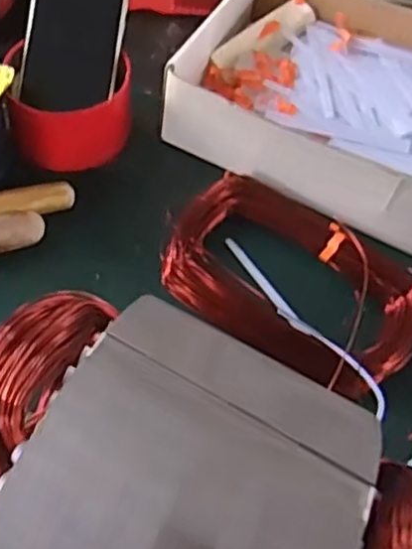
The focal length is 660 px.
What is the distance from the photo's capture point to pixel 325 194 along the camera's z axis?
20.06 inches

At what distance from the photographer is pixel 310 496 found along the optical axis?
0.731 ft

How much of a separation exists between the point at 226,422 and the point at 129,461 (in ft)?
0.113

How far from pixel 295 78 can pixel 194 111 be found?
106 millimetres

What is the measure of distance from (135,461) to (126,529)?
1.9 cm

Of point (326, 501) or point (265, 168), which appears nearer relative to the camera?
point (326, 501)

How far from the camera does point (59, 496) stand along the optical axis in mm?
214

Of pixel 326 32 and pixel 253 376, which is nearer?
pixel 253 376

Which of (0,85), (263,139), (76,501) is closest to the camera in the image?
(76,501)

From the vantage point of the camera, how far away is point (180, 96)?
0.496 meters

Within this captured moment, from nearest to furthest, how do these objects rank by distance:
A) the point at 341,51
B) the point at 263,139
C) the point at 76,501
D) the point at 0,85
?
the point at 76,501 → the point at 0,85 → the point at 263,139 → the point at 341,51

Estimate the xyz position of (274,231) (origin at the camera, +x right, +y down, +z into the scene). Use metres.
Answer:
(0.050, -0.034, 0.516)

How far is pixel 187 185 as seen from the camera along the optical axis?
0.520m

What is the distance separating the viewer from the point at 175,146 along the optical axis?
1.767 feet

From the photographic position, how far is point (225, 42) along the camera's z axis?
22.51 inches

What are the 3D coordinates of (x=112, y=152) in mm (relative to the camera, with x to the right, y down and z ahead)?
(-75, -99, 521)

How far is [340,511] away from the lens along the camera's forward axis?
22.2 centimetres

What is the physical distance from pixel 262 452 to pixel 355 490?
0.030 meters

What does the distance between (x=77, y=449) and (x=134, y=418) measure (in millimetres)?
21

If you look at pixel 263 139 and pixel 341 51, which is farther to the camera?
pixel 341 51

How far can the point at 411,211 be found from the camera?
479 mm

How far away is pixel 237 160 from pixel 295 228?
0.229 feet

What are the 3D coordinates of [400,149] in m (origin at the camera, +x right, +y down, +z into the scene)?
(0.147, -0.098, 0.527)
